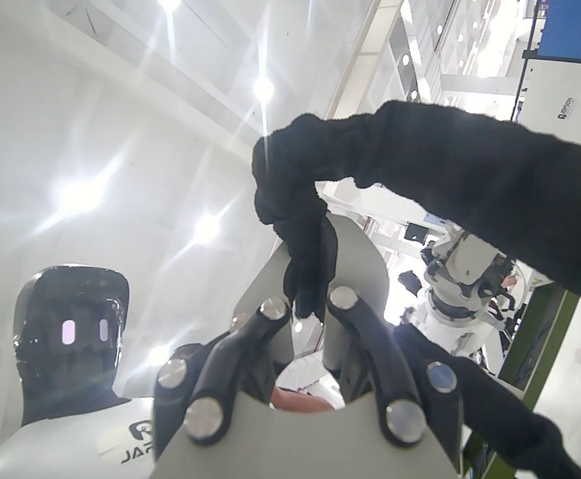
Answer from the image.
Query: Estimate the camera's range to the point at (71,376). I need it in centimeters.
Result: Somewhere near 40.8 cm.
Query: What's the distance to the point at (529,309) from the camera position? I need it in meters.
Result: 0.833 m from the camera.
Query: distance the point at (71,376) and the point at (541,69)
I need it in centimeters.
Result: ~363.8 cm
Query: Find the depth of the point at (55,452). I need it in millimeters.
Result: 269 mm, roughly.
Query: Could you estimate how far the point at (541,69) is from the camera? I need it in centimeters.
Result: That's 213.9 cm.
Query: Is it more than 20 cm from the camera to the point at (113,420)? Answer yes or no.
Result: yes
